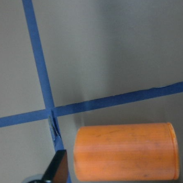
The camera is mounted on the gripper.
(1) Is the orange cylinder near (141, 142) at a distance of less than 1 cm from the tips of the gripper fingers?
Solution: no
